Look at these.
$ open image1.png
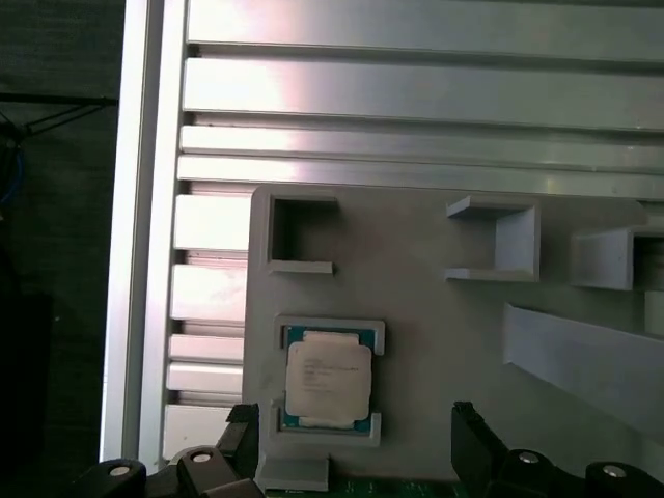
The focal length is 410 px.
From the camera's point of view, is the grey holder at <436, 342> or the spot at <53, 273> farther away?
The spot at <53, 273>

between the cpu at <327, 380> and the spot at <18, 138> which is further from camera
The spot at <18, 138>

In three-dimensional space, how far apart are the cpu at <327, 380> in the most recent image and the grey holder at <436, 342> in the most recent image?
63 millimeters

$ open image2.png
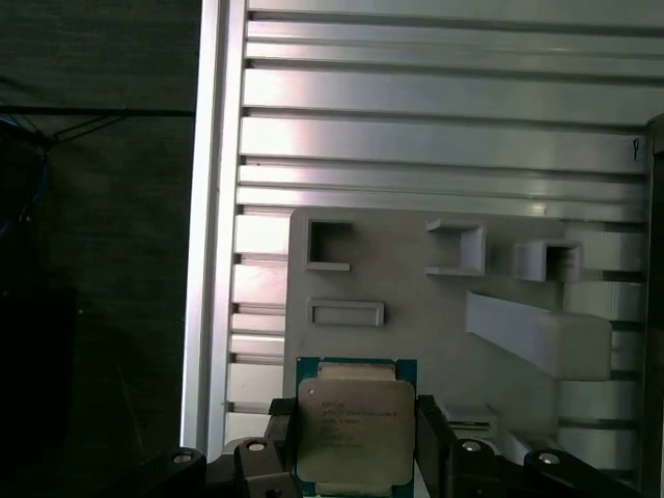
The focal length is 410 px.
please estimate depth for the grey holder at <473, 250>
294 millimeters

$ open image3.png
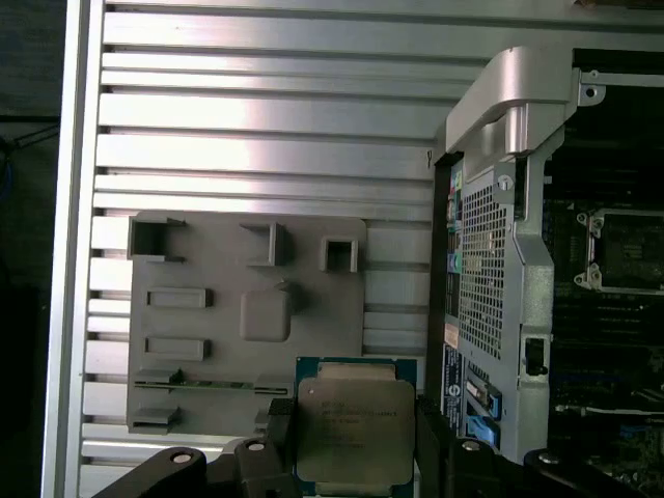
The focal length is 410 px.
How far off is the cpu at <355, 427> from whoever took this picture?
149 millimeters

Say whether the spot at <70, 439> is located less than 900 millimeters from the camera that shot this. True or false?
True

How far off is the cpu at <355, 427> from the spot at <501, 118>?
197 millimeters

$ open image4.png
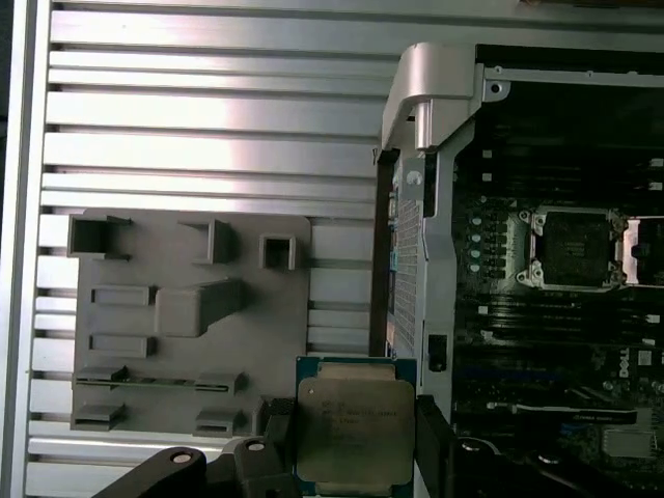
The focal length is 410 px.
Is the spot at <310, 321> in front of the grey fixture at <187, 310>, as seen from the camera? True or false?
False

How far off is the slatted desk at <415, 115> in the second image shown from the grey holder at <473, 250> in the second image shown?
121 millimeters

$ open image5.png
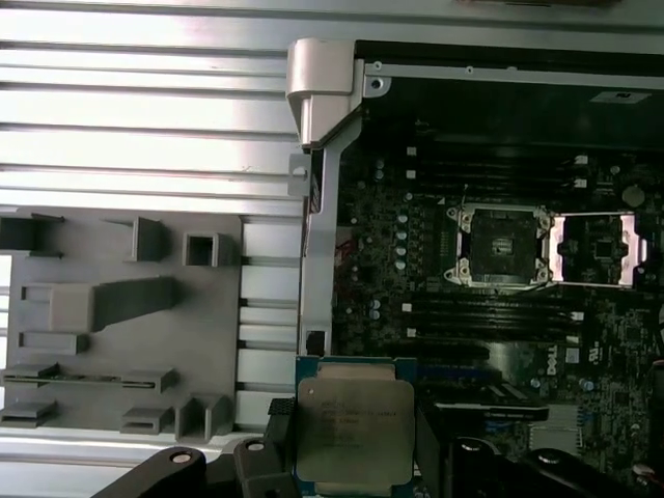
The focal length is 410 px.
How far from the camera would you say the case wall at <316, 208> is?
237 millimeters

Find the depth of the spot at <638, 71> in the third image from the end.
219 millimeters

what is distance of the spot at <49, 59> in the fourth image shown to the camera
400 millimeters

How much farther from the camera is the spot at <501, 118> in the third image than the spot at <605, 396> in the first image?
104 millimeters

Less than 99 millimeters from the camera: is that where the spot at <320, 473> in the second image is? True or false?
False

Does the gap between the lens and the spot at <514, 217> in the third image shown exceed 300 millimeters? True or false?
False

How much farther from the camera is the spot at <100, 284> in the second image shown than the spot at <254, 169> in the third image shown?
789 millimeters

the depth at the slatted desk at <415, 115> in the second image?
333 millimeters

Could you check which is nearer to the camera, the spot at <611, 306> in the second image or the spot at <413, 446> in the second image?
The spot at <413, 446> in the second image

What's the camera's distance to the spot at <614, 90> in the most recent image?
226 millimeters

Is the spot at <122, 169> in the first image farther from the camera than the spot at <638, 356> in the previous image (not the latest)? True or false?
False

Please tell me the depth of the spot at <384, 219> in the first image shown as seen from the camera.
226 millimeters

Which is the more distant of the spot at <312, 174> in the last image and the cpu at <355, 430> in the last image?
The spot at <312, 174> in the last image

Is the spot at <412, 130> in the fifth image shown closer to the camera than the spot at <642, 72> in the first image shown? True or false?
False

